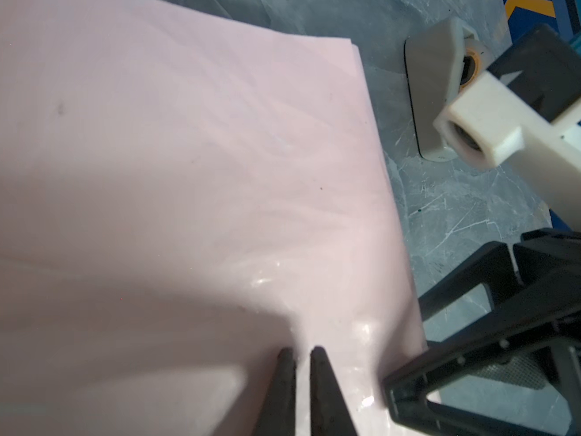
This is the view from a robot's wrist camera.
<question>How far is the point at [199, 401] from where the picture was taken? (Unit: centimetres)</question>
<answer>It's about 8.5 centimetres away.</answer>
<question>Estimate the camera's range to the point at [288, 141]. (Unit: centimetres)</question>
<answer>It's about 10.7 centimetres away.</answer>
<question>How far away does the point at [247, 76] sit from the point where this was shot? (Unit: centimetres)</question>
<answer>Somewhere near 10.2 centimetres.</answer>
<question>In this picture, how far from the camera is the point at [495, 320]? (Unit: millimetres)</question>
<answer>101 millimetres or so.</answer>
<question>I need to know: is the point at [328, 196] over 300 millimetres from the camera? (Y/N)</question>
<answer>N</answer>
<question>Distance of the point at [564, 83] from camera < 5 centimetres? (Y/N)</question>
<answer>N</answer>
